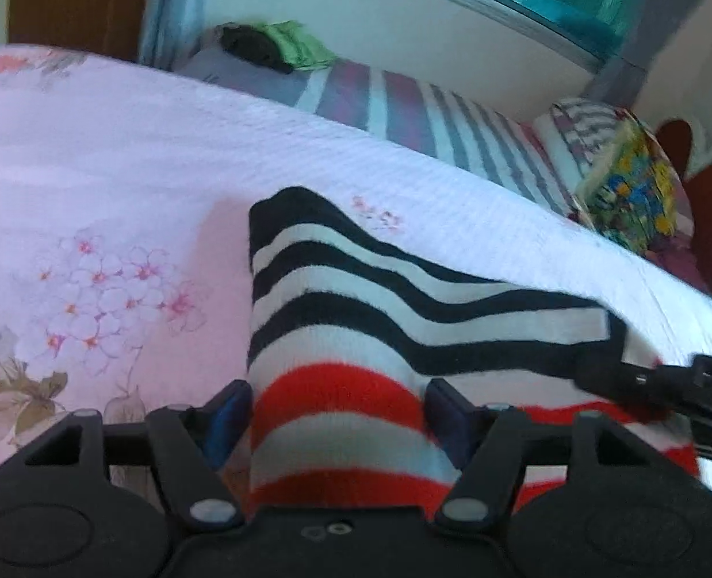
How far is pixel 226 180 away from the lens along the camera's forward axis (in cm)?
24.1

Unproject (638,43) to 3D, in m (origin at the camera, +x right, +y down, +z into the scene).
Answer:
(1.184, -1.013, 1.253)

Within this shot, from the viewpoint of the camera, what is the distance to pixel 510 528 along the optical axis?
0.055 metres

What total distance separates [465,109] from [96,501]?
161.3 cm

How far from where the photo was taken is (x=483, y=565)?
0.160 ft

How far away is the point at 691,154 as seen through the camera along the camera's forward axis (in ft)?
4.278

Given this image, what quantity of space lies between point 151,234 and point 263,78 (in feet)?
3.359

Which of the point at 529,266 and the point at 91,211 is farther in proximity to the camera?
the point at 529,266

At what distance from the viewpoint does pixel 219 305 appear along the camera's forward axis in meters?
0.182

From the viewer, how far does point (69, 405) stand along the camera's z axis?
0.426 feet

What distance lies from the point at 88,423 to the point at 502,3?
1811 mm

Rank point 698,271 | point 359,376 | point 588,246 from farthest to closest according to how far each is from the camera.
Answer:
point 698,271 → point 588,246 → point 359,376

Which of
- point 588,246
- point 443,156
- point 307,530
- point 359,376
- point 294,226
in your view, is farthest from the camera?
point 443,156

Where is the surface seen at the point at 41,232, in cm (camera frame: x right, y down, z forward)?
(-15.3, -2.8, 16.4)

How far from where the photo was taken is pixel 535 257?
315 millimetres

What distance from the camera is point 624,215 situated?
111.4cm

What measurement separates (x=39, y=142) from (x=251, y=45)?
1089 mm

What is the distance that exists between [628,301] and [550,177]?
1078 mm

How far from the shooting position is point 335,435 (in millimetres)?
107

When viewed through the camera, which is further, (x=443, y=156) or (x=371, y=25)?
(x=371, y=25)

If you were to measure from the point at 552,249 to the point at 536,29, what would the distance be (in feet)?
5.078

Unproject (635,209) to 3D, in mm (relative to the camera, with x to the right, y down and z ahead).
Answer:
(869, -244, 1098)

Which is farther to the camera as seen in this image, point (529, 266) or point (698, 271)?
point (698, 271)
